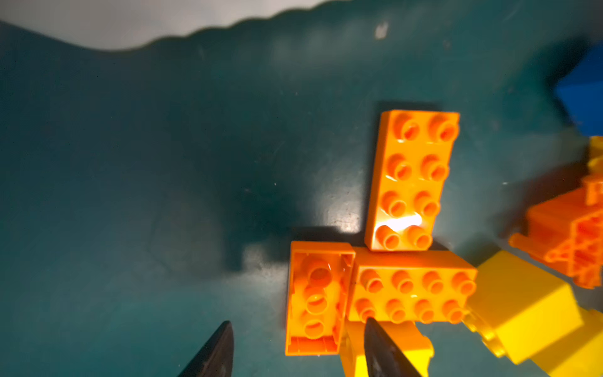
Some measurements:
In image terms, the vertical direction the orange brick at column 417, row 135 must move to reach the small yellow square plastic brick at column 522, row 307 is down.
With the camera unmoved, the horizontal direction the small yellow square plastic brick at column 522, row 307 must move in to be centred is left.
Horizontally in the image, the small yellow square plastic brick at column 522, row 307 is, relative to the orange brick at column 417, row 135, to the right.
